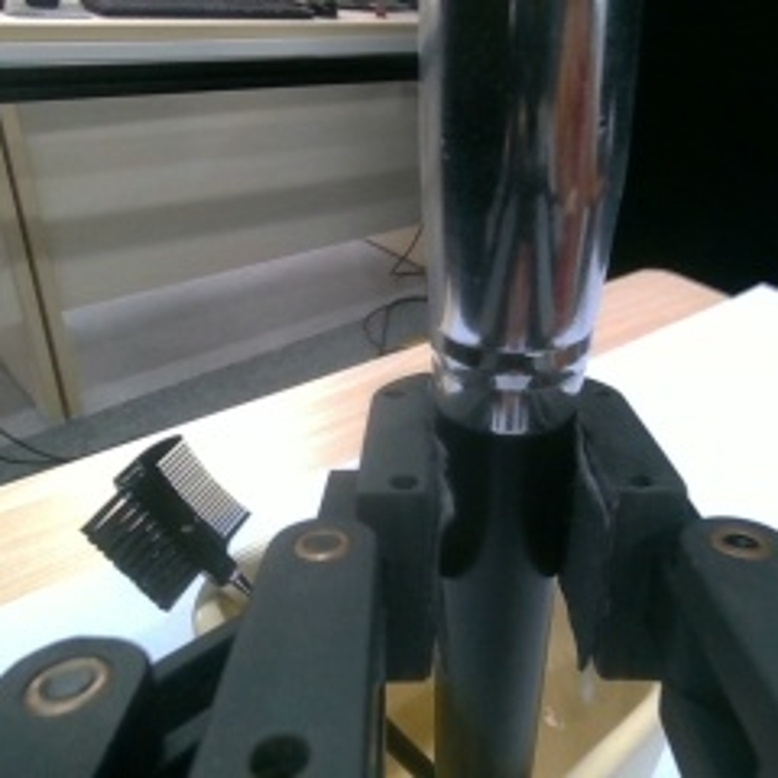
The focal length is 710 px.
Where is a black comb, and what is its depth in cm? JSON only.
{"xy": [170, 520], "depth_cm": 13.0}
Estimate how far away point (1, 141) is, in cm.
110.3
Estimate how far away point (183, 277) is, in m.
1.451
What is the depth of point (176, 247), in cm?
140.9
